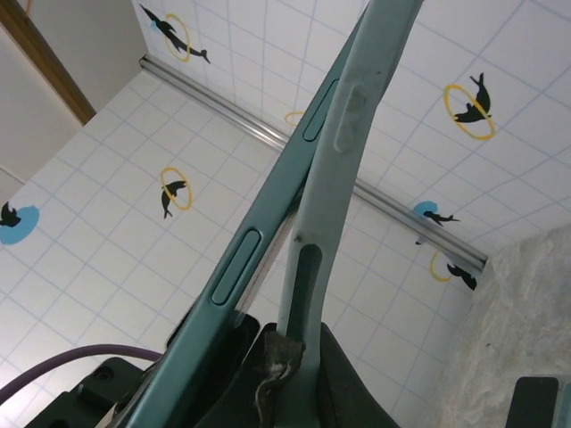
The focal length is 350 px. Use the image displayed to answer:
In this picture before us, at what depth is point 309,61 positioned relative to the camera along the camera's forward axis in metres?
0.605

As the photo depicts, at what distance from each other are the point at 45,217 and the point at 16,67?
1.414m

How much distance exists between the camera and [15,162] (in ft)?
6.359

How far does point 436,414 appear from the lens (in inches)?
22.94

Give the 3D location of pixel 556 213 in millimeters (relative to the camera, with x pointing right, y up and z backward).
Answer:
(442, 2, -571)

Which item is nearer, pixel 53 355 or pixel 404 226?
pixel 53 355

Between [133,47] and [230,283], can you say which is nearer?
[230,283]

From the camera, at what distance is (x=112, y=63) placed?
2.042 m

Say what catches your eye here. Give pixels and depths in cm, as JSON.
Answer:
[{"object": "phone case", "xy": [357, 116], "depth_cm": 8.0}]

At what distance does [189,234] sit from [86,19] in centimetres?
161.5

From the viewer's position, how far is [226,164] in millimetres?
829

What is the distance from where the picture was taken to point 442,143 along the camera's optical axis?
589 millimetres

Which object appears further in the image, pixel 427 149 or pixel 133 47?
pixel 133 47

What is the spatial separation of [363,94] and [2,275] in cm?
87.3

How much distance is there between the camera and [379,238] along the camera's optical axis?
80.5 cm

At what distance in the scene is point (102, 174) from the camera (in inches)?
31.08

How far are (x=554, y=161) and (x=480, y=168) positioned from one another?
10.7 centimetres

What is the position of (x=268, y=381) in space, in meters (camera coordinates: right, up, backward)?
(-0.004, -0.031, -0.065)
